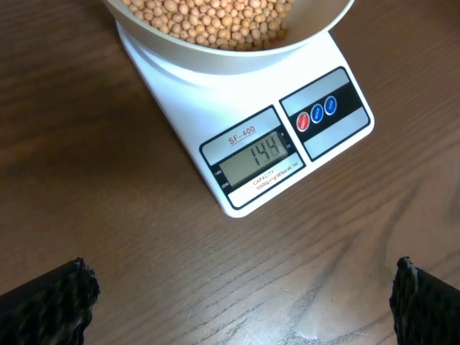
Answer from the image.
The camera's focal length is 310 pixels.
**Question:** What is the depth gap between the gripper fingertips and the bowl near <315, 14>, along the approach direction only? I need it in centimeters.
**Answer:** 14.0 centimeters

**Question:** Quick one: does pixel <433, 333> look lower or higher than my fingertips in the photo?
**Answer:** Lower

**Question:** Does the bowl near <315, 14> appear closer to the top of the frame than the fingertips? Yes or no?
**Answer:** Yes

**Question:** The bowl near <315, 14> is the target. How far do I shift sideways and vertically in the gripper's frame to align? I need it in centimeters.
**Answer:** Right by 4.3 centimeters, up by 7.6 centimeters

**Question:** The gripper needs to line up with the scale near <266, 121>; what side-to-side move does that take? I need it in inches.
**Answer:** Right by 0.6 inches

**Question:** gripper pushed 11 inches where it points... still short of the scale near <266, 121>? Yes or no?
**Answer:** No

